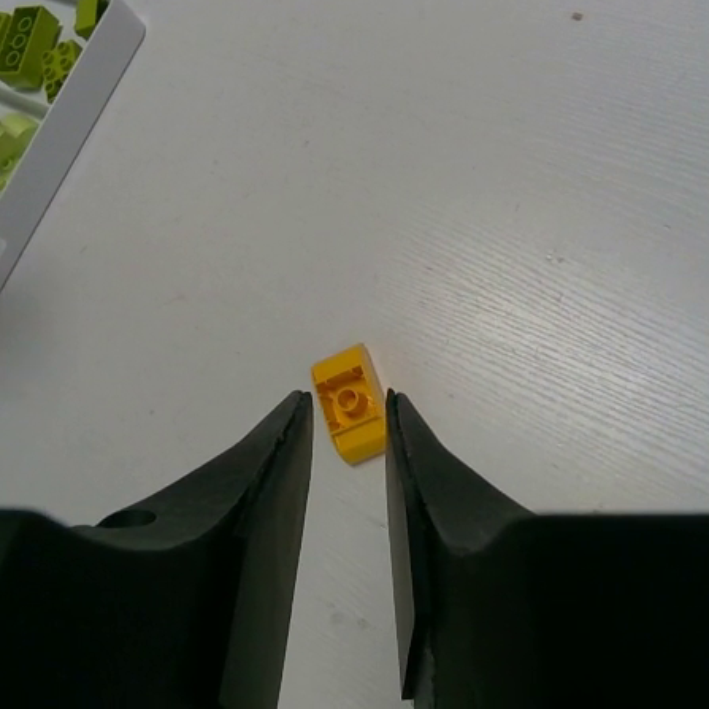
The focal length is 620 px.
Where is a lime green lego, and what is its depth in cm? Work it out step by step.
Location: (34, 27)
Edges: (13, 87), (42, 6)
Span in pixels = √((42 - 13)² + (87 - 6)²) = 86 px
Real span ≈ 7.0 cm
Distance = focal length × real span / span in pixels = 620 × 7.0 / 86 = 50.5 cm
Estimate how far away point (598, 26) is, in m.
0.37
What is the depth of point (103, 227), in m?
0.46
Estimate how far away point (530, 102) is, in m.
0.38
